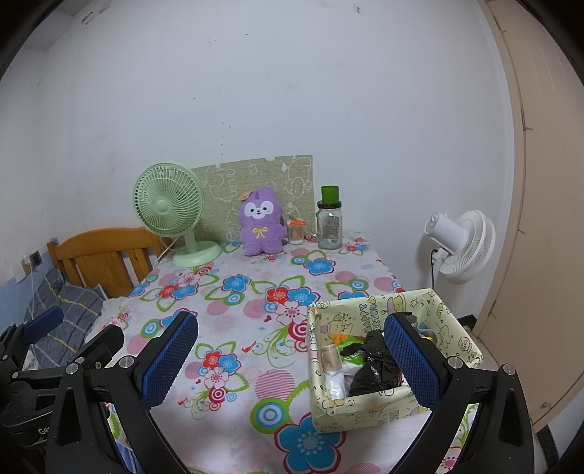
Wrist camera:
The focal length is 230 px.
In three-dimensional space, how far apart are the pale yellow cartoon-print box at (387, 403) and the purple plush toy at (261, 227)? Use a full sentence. In the real scene, the pale yellow cartoon-print box at (387, 403) and the purple plush toy at (261, 227) are separated by 577mm, point to point.
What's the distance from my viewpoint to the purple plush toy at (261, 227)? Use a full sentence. The purple plush toy at (261, 227) has a depth from the camera of 667mm.
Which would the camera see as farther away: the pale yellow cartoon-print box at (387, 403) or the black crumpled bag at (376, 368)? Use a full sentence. Measured from the camera, the farther of the pale yellow cartoon-print box at (387, 403) and the black crumpled bag at (376, 368) is the black crumpled bag.
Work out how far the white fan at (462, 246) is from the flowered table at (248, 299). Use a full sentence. Measured in 3D, the distance from the white fan at (462, 246) to the flowered table at (248, 299) is 719mm.
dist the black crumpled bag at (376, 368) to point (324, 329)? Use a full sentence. Point (324, 329) lies at a distance from the black crumpled bag at (376, 368) of about 108mm.
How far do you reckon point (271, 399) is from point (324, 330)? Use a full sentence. The direct distance between point (271, 399) and point (324, 330) works out to 128mm.
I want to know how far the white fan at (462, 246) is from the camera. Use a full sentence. The white fan at (462, 246) lies at roughly 621mm from the camera.
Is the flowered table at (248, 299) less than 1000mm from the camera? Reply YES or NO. YES
